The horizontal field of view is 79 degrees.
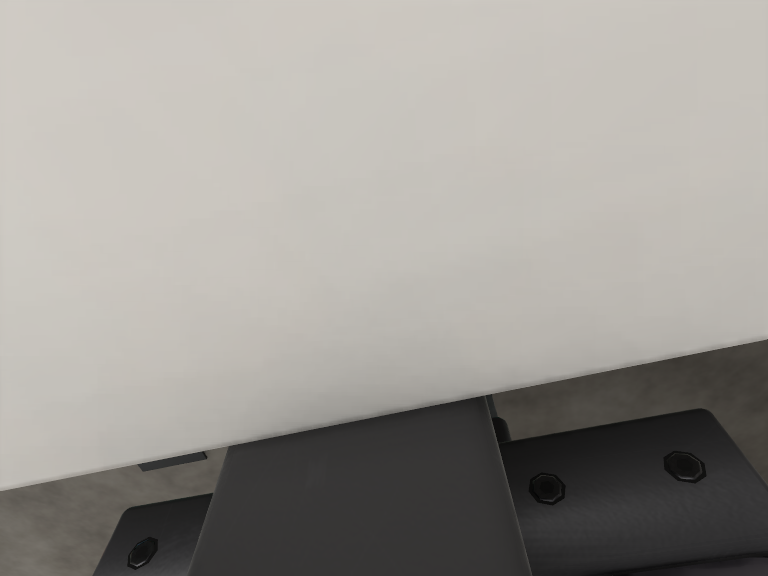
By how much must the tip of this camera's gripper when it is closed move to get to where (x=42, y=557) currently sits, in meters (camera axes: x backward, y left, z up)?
(-1.851, 1.481, -1.163)

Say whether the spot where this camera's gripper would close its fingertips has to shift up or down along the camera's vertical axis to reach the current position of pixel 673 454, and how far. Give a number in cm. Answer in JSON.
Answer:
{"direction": "down", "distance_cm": 2.2}

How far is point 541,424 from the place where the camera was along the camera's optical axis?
1609 mm

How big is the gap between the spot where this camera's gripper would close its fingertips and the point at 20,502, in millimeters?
2354

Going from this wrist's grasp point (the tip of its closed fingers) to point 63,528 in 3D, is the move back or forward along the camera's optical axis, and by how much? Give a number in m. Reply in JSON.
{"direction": "forward", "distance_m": 1.749}

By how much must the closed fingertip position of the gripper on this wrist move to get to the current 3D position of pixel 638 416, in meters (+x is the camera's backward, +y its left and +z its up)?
(-1.431, -0.862, -0.438)

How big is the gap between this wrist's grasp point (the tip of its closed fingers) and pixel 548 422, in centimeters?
161.9

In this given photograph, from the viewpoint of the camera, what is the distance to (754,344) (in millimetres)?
1438

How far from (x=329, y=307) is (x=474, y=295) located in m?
0.013

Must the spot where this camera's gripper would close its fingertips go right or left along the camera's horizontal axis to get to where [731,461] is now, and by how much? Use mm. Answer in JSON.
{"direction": "right", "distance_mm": 38}

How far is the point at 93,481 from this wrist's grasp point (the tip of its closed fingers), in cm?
208.3

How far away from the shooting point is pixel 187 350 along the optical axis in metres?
0.046

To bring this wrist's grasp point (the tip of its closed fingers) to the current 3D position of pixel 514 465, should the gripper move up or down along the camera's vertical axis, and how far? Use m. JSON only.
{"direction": "down", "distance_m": 0.025}

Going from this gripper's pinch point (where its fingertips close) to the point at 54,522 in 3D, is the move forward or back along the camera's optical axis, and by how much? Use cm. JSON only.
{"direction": "forward", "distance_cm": 173.0}

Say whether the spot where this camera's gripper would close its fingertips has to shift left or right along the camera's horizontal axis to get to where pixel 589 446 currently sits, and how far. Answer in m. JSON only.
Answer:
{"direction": "right", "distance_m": 0.023}

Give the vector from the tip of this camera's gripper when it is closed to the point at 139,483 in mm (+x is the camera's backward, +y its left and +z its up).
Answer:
(-1610, 935, -742)

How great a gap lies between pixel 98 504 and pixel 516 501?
2.259m

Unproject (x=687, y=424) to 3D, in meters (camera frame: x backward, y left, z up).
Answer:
(-0.066, -0.043, -0.019)

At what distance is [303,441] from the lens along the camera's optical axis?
0.052m

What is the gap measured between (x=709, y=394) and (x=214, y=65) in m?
1.894
